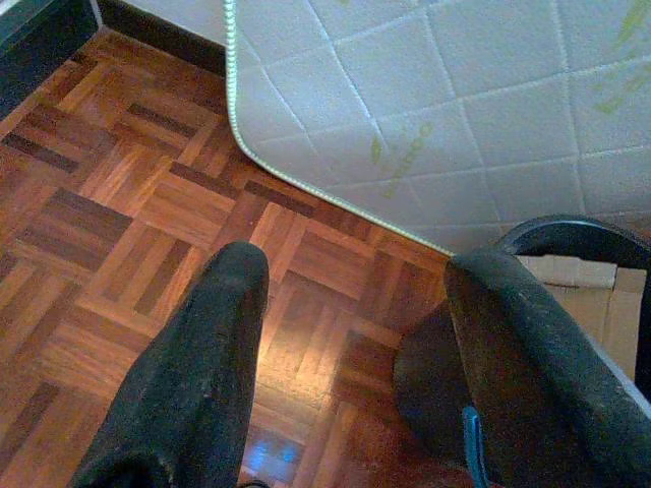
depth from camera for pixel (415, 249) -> 70.3 centimeters
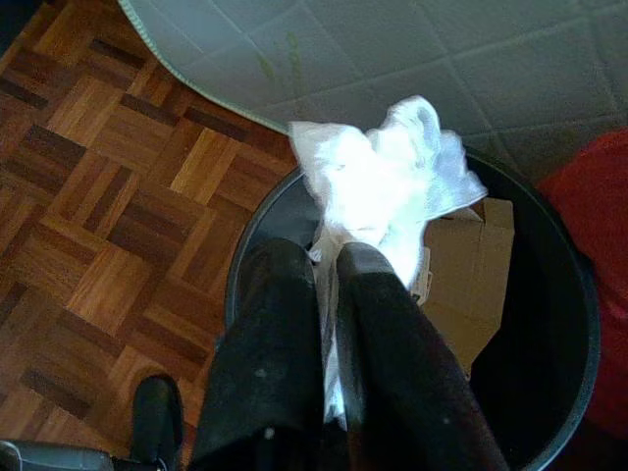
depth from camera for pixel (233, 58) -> 50.4 centimeters
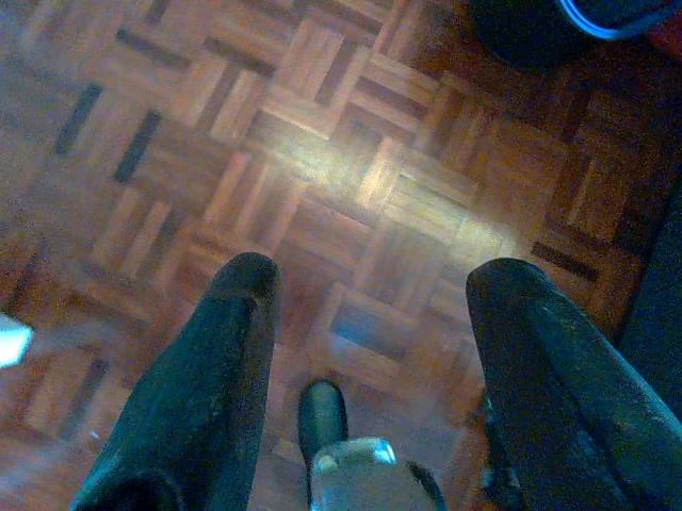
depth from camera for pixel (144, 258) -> 65.1 centimeters
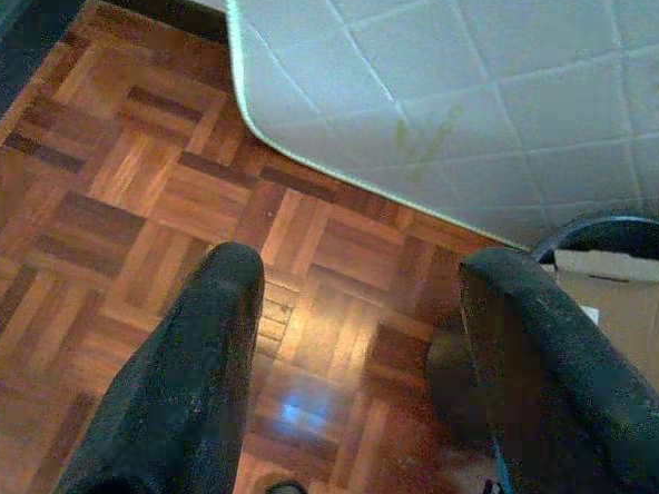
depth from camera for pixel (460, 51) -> 40.3 centimeters
